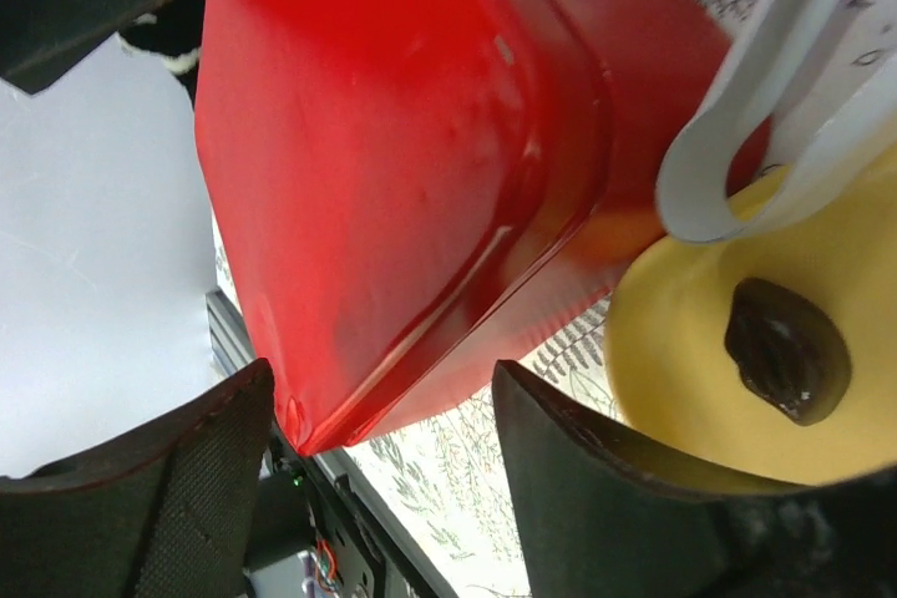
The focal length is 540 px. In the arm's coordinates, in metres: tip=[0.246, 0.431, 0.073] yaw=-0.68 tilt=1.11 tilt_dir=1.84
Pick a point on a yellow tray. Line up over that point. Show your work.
Yellow tray: pixel (835, 258)
Going straight down, the gripper lands at: (384, 371)
Error right in the picture ≈ 0.074 m
Error up in the picture ≈ 0.039 m
Picture right, in the arm's axes = (cos(yaw), sin(yaw)) = (cos(-0.68), sin(-0.68)) = (0.778, -0.629)
Picture up, in the arm's axes = (-sin(yaw), cos(yaw)) = (0.629, 0.778)
Move = error right × picture right + error up × picture up = 0.074 × (0.778, -0.629) + 0.039 × (0.629, 0.778) = (0.082, -0.016) m
Target = tip + move = (0.246, 0.431) + (0.082, -0.016) = (0.328, 0.415) m
Length of the move = √(0.082² + (-0.016)²) = 0.084 m
Lined up before the move (within 0.02 m)? 0.084 ≥ 0.02, so no
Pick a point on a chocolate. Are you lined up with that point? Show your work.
Chocolate: pixel (784, 343)
Going straight down, the gripper lands at: (384, 371)
Error right in the picture ≈ 0.071 m
Error up in the picture ≈ 0.022 m
Picture right, in the arm's axes = (cos(yaw), sin(yaw)) = (cos(-0.68), sin(-0.68)) = (0.778, -0.629)
Picture up, in the arm's axes = (-sin(yaw), cos(yaw)) = (0.629, 0.778)
Move = error right × picture right + error up × picture up = 0.071 × (0.778, -0.629) + 0.022 × (0.629, 0.778) = (0.069, -0.028) m
Target = tip + move = (0.246, 0.431) + (0.069, -0.028) = (0.315, 0.403) m
Length of the move = √(0.069² + (-0.028)²) = 0.074 m
Lined up (within 0.02 m)? 0.074 ≥ 0.02, so no
